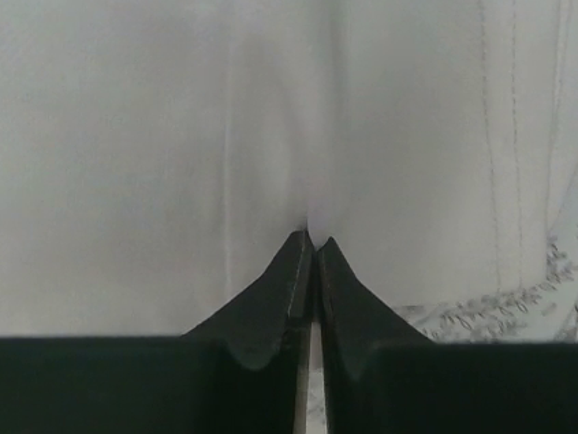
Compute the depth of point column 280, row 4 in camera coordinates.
114 mm
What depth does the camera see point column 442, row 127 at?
136 mm
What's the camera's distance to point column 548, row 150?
141 mm
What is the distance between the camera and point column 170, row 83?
124 mm
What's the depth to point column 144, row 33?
116 mm
